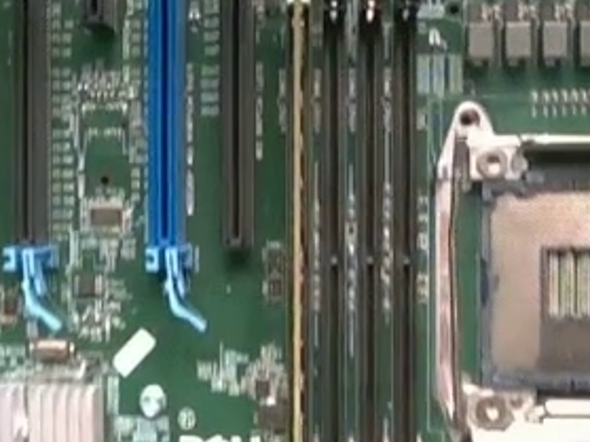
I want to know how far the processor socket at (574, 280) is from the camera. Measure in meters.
The processor socket at (574, 280) has a depth from the camera of 0.244 m.

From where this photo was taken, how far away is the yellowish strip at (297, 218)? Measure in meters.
The depth of the yellowish strip at (297, 218) is 0.244 m.

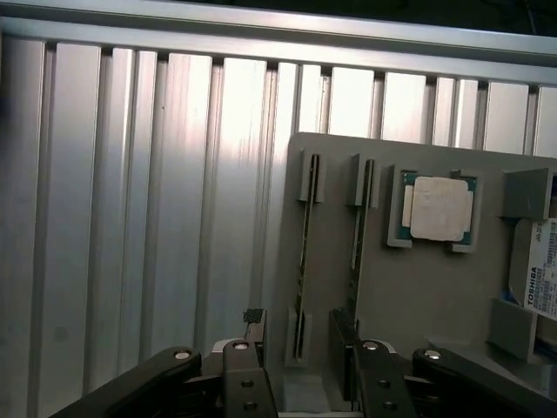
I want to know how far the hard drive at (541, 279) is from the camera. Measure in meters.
The hard drive at (541, 279) has a depth from the camera of 0.216 m.

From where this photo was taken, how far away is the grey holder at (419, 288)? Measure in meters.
The depth of the grey holder at (419, 288) is 0.249 m.

